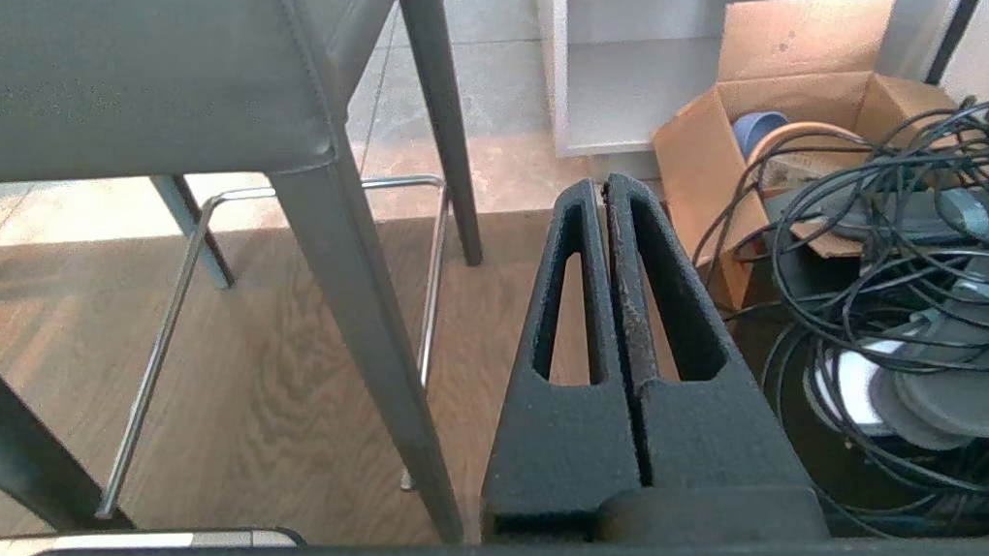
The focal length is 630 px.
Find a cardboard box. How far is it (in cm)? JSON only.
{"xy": [799, 50], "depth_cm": 88.7}
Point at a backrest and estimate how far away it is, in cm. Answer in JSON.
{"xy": [131, 63], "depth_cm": 27.9}
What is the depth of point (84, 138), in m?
0.306
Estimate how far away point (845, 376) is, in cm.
51.6
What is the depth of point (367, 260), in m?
0.389
